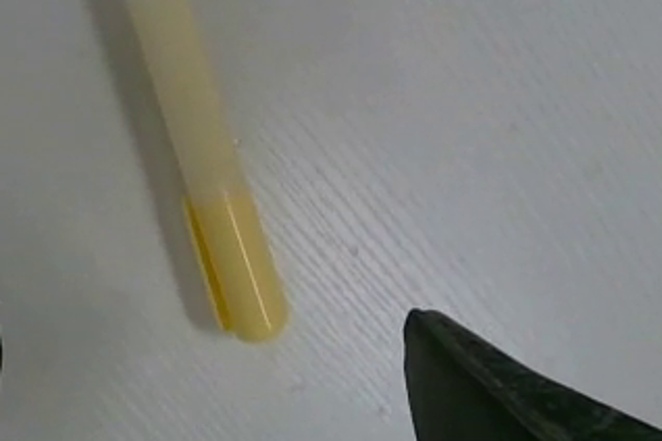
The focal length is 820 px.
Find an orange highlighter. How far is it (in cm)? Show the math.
Location: (232, 248)
Opposite edges: (173, 145), (228, 127)
Span in pixels = √((228 − 173)² + (145 − 127)²) = 58 px
Real span ≈ 1.7 cm
Distance = focal length × real span ÷ span in pixels = 820 × 1.7 ÷ 58 = 24.0 cm
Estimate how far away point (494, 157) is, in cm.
26.5
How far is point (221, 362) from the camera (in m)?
0.239
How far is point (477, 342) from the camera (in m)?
0.122
